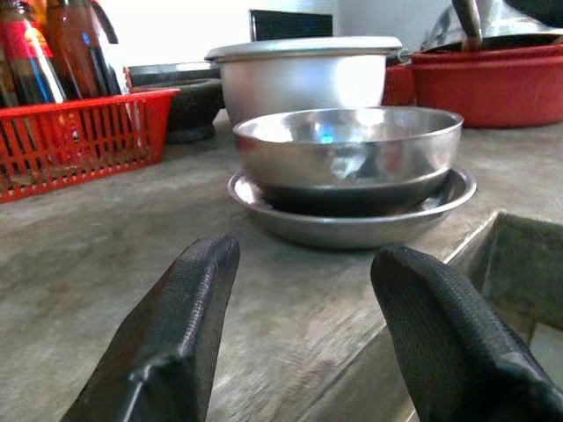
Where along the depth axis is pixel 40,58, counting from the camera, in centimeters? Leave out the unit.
34.5
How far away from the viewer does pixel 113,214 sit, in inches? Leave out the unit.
11.5
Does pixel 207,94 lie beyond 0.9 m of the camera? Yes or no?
No.
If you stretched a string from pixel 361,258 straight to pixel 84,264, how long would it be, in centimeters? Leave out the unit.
17.0
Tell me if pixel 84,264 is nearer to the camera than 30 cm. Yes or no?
Yes.
